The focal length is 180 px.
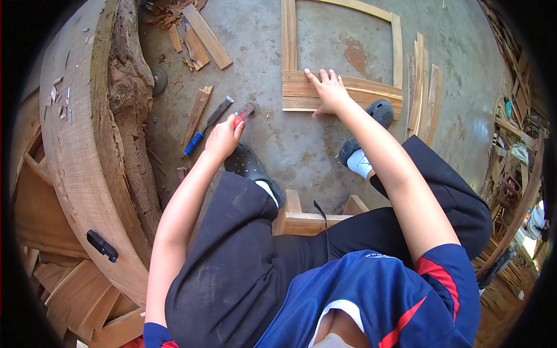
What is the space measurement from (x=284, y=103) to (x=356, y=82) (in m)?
0.237

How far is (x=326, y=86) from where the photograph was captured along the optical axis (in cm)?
39.5

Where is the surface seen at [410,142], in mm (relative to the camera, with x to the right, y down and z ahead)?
(292, -85, 322)

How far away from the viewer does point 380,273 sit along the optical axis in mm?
167

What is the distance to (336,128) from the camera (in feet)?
1.783

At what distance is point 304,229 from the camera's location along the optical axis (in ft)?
1.720

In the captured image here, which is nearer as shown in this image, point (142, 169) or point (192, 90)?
point (142, 169)

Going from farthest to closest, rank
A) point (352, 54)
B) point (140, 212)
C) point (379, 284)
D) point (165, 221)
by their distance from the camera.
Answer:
point (352, 54) > point (140, 212) > point (165, 221) > point (379, 284)

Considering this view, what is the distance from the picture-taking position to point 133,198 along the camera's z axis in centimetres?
36.3

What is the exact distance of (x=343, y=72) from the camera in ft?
1.506

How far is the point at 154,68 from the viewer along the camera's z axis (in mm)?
372

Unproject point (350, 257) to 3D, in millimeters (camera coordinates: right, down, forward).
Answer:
(101, 115, 232)

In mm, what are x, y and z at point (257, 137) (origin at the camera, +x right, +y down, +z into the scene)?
(-75, -132, 541)

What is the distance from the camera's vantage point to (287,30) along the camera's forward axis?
368 millimetres

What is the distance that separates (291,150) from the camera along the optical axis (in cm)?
57.4

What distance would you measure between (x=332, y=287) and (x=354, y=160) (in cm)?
43.0

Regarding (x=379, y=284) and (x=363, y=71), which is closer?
(x=379, y=284)

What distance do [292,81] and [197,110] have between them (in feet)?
0.965

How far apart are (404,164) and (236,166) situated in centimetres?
44.0

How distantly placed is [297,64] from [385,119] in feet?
0.981

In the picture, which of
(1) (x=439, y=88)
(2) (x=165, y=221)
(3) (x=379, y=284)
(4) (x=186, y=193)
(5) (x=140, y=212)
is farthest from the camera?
(1) (x=439, y=88)

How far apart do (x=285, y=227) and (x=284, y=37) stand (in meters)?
0.556

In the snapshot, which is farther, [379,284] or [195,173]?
[195,173]
